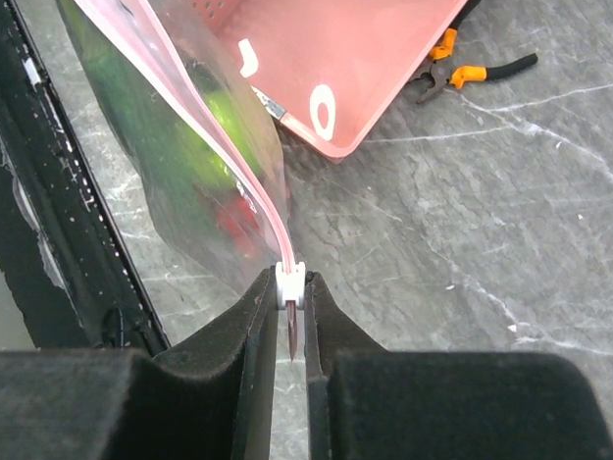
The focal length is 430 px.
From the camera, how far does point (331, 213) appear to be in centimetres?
43.6

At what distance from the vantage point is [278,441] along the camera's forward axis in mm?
422

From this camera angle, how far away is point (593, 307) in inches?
16.86

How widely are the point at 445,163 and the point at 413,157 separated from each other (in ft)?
0.112

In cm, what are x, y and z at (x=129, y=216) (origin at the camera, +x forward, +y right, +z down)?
(43.8, -18.2, -1.4)

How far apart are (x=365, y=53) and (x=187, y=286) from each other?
30.4 cm

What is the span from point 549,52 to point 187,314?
18.40 inches

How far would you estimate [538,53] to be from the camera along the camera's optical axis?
0.446 m

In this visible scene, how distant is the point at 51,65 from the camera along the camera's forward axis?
1.473 feet

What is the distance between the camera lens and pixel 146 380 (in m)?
0.039

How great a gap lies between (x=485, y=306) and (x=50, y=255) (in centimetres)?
44.6

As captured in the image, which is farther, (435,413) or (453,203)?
(453,203)

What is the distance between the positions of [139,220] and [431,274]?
30.3 centimetres

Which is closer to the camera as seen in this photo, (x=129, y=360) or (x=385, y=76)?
(x=129, y=360)

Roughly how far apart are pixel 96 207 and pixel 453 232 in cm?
36.8

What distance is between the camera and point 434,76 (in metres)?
0.435

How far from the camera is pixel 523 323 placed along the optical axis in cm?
42.8

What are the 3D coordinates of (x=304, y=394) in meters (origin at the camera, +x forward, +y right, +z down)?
(0.424, -0.002, 0.164)

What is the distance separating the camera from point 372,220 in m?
0.436

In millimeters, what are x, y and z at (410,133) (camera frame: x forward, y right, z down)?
(441, 108, -100)

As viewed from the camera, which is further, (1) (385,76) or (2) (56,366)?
(1) (385,76)
